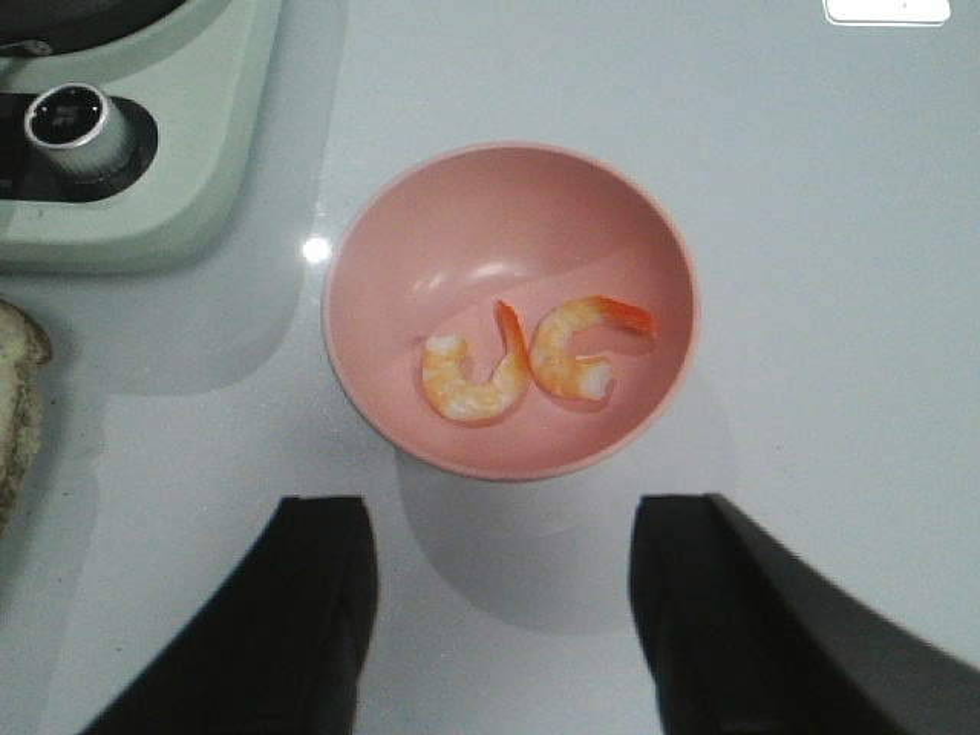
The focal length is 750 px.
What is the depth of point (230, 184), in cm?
31.7
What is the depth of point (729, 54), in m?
0.39
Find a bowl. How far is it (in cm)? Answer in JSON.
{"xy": [532, 225], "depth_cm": 32.4}
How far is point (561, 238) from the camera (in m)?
0.32
